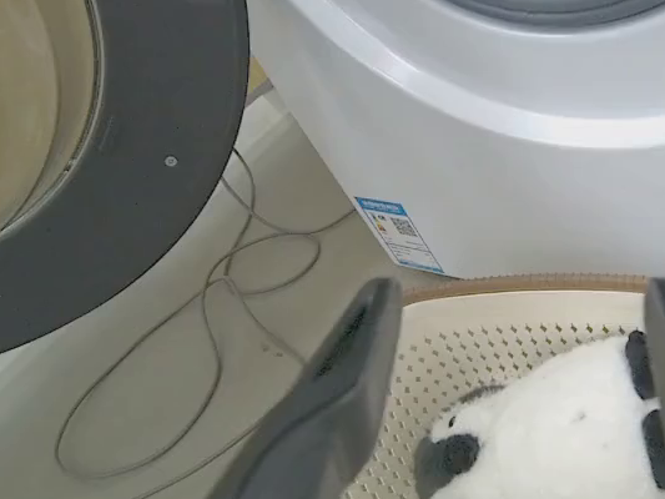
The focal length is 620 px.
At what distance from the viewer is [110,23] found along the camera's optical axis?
0.448 metres

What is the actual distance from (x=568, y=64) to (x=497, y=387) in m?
0.255

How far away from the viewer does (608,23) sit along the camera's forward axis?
342mm

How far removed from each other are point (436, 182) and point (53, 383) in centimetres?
69.8

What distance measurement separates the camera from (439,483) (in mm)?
447

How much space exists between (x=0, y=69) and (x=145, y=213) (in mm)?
144

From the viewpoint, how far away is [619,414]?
0.366 m

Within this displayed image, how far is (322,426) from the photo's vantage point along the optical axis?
82 millimetres

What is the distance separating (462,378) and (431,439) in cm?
7.6

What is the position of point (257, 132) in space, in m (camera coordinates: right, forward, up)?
(-0.136, 1.263, 0.224)

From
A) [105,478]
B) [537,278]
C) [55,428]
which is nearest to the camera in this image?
[537,278]

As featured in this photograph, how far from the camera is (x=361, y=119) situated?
0.550 m

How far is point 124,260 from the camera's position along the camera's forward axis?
538 millimetres

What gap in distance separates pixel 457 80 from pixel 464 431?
266 millimetres

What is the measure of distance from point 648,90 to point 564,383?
0.205m

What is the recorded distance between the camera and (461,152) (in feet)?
1.619

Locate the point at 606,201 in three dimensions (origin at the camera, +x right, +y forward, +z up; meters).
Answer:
(0.198, 0.421, 0.037)

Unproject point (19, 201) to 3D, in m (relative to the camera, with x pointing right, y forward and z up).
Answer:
(-0.196, 0.462, 0.031)

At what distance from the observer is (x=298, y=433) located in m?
0.081

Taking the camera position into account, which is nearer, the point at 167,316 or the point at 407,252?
the point at 407,252

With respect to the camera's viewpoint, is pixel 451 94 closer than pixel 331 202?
Yes

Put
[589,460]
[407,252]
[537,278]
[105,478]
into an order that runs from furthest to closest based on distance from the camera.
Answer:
[105,478] > [407,252] > [537,278] > [589,460]

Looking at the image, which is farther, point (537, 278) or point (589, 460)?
point (537, 278)
